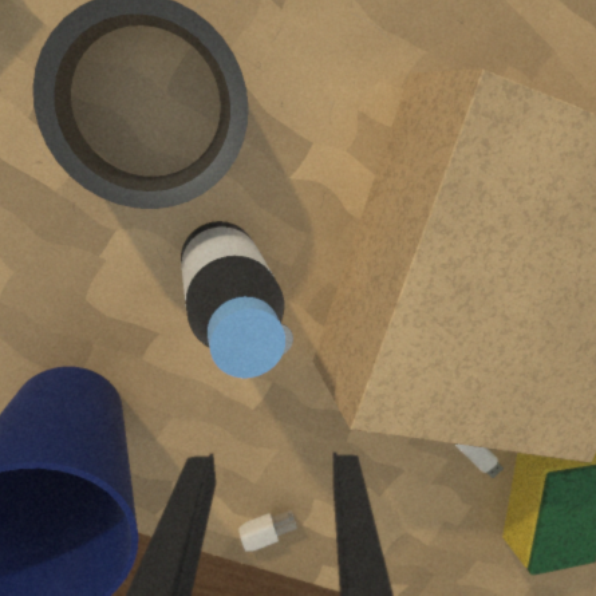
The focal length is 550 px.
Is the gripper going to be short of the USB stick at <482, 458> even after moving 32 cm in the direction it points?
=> no
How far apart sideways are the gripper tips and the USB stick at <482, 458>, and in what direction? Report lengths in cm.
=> 14.2 cm to the right
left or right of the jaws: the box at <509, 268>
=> right
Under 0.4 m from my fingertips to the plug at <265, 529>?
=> yes
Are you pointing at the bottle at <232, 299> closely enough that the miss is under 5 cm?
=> yes
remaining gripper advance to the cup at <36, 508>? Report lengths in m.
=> about 0.122 m
